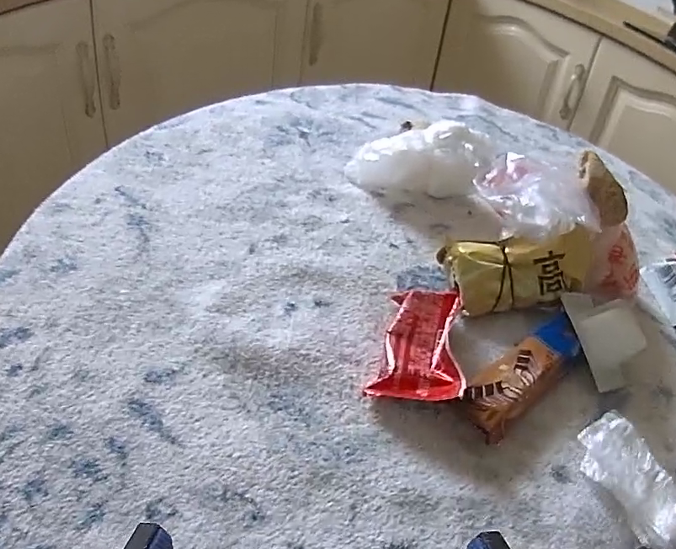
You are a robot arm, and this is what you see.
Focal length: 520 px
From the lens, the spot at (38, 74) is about 73 cm away.
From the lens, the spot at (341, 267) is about 31 cm away.
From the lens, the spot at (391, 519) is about 19 cm away.
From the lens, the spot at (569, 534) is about 19 cm away.
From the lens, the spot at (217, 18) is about 89 cm away.
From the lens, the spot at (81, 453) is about 20 cm away.
